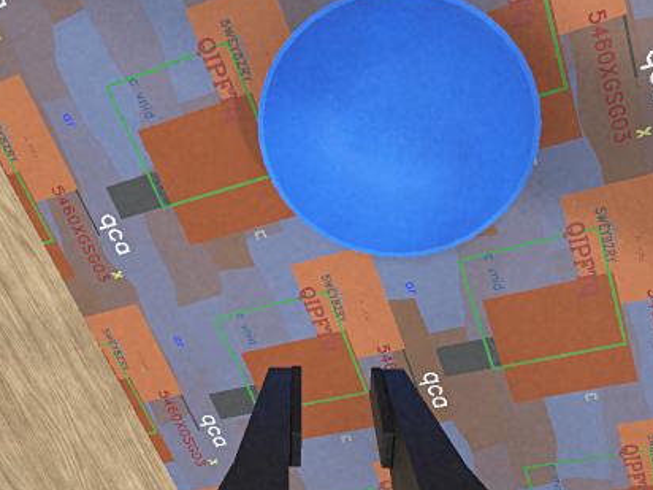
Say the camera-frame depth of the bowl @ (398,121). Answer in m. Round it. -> About 0.40 metres
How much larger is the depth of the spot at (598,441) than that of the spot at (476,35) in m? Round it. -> About 0.14 metres
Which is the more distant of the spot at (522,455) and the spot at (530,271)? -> The spot at (522,455)
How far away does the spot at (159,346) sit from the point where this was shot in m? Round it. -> About 0.51 metres
